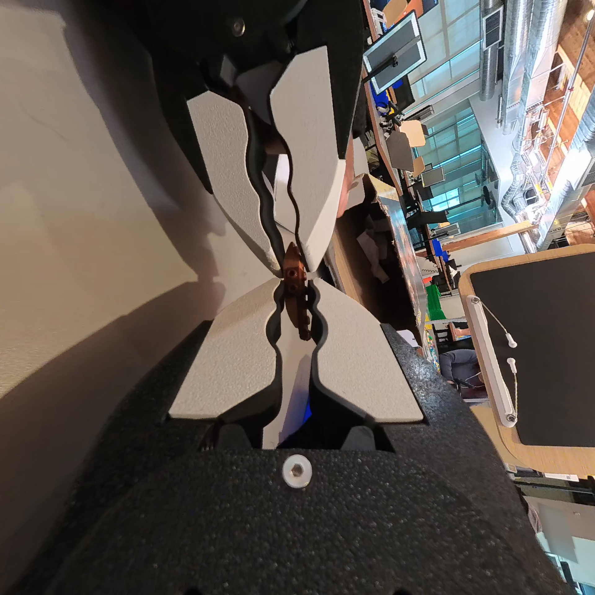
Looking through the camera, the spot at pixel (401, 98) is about 318 cm away.
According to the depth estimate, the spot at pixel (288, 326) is 24 cm from the camera.
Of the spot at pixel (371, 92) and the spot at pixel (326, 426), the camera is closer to the spot at pixel (326, 426).
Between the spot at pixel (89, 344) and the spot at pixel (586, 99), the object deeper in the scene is the spot at pixel (586, 99).
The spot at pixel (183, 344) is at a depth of 8 cm.
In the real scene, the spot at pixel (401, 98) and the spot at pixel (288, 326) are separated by 412 cm, point to point.
